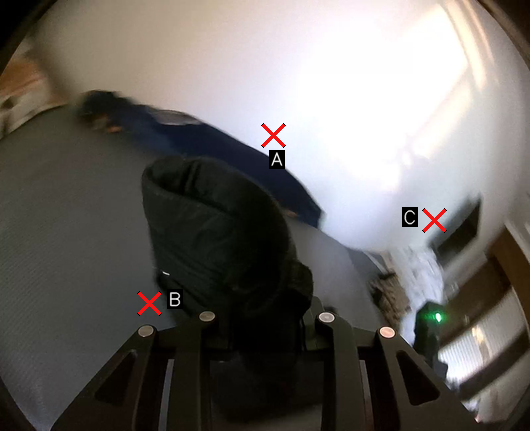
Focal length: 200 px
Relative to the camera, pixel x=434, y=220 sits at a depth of 37.8 in.
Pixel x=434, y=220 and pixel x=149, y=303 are 56.0 in apart.
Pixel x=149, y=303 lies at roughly 8.4 in from the camera.
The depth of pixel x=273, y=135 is 21.1 in.
